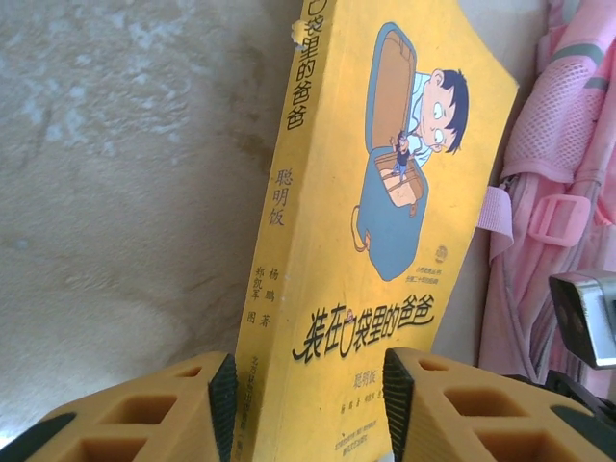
In terms of the image's left and right, which way does the pink strap at pixel <495, 218> go to reach the book at pixel <398, 101>?
Left.

If the book at pixel <398, 101> stays put, does the pink strap at pixel <495, 218> need a nudge closer to the camera or farther from the camera to meet it?
Closer.

If the robot picked up the backpack at pixel <551, 214>, which horizontal direction would it need to carry it to reach the book at pixel <398, 101>?
Left.

Compared with the backpack at pixel <551, 214>, is the book at pixel <398, 101> farther from the camera or closer to it?
Closer.

When the book at pixel <398, 101> is moved to the pink strap at pixel <495, 218>, is the motion up or down in the image?
Down.

